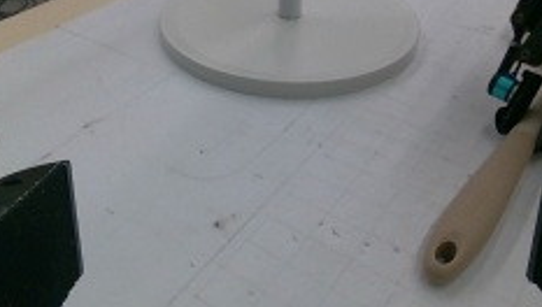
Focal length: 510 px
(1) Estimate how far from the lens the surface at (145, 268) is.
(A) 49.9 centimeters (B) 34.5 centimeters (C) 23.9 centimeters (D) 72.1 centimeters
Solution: C
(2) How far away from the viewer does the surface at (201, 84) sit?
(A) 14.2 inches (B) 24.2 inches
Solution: A
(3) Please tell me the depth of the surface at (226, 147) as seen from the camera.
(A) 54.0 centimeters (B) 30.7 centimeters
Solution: B
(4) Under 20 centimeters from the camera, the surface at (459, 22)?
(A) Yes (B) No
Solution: B
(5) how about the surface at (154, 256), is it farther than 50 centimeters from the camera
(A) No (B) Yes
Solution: A
